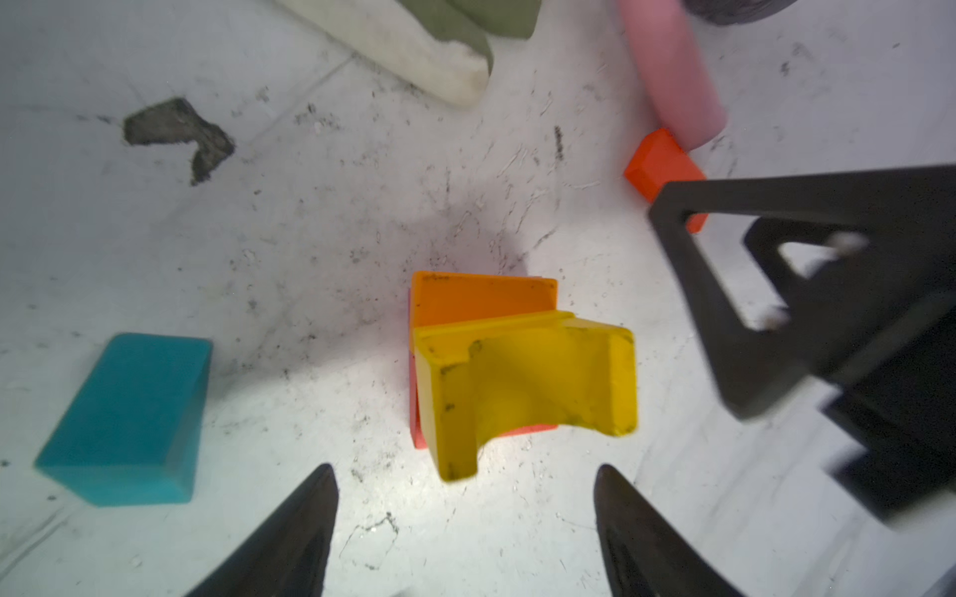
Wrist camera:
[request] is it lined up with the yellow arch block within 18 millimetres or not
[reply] nope
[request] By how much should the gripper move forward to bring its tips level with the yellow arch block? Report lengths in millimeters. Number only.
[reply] 18
